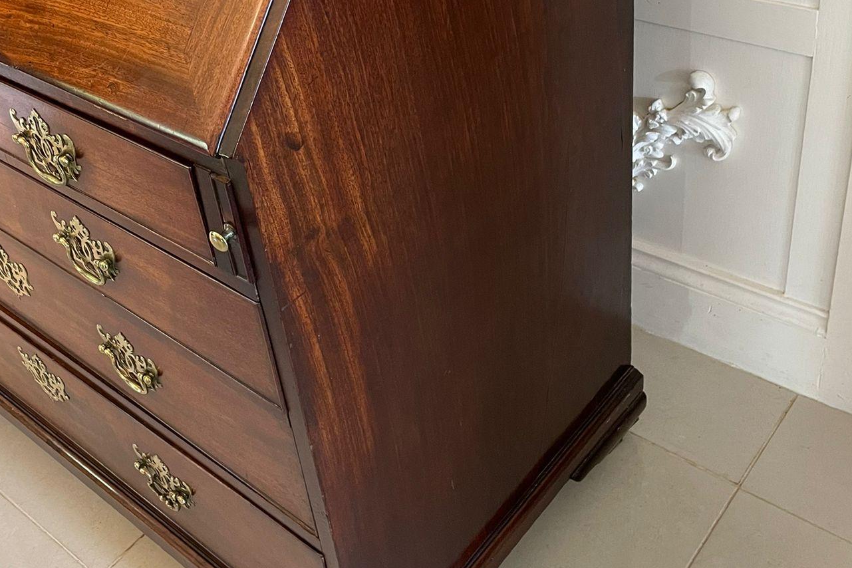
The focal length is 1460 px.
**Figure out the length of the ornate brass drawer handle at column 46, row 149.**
0.3 feet

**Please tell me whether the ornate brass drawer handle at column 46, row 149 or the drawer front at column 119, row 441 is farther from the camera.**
the drawer front

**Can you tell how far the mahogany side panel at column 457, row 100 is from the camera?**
4.5 feet

